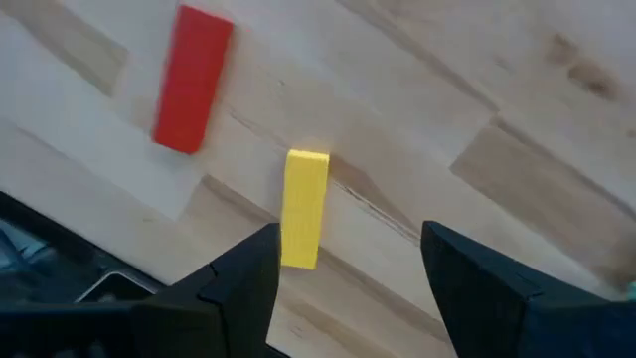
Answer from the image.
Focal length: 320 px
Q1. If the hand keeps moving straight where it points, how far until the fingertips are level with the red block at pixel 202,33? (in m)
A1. Approximately 0.086 m

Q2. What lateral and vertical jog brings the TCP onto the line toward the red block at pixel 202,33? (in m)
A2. 0.074 m to the left and 0.068 m up

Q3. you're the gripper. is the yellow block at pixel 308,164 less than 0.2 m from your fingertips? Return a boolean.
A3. True

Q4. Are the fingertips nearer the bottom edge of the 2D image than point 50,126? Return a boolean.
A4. True

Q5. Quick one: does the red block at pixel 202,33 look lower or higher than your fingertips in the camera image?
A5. Higher

